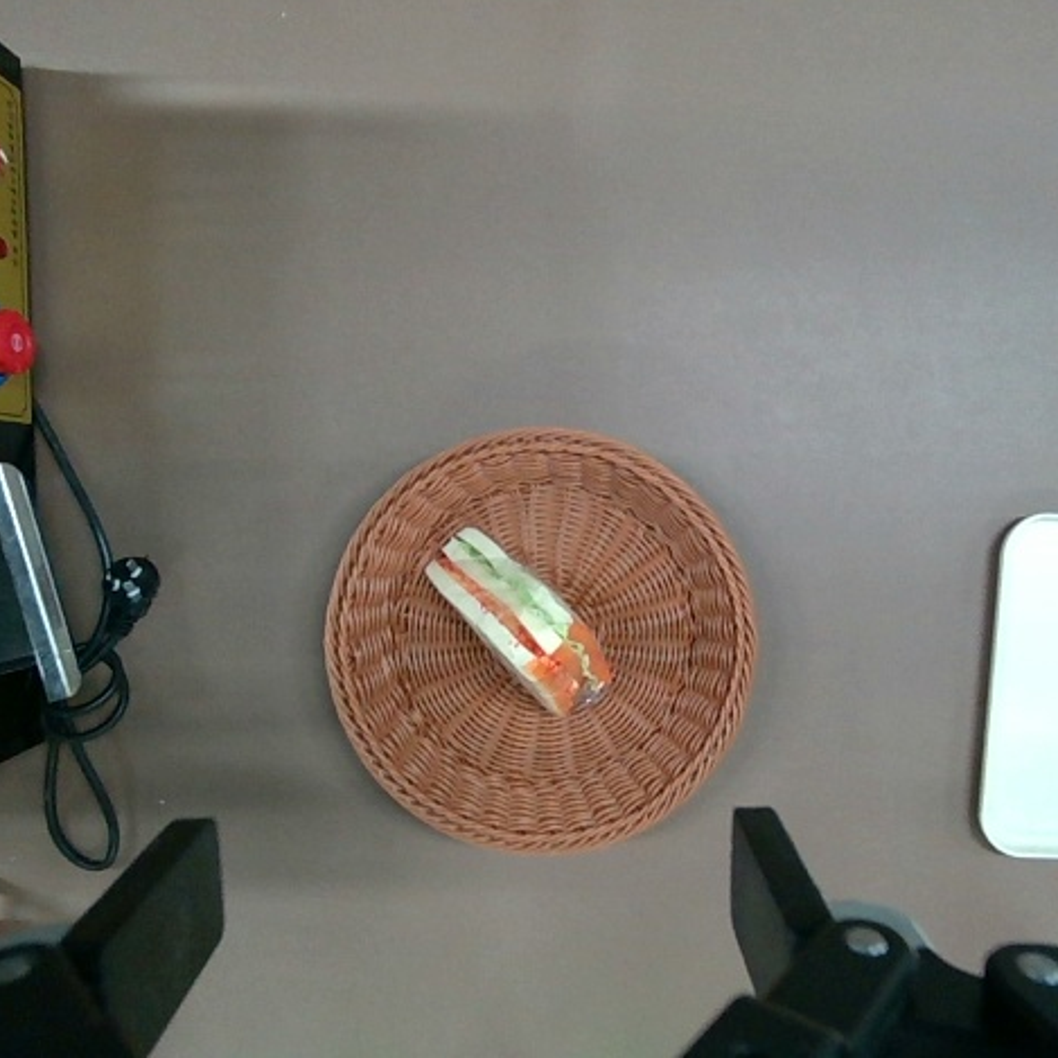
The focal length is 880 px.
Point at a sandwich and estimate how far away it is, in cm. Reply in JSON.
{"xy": [517, 621], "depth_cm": 53.6}
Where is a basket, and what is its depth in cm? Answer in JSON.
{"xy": [402, 741], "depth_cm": 61.7}
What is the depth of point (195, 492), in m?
0.635
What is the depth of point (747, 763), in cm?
66.2
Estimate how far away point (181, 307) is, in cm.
62.8
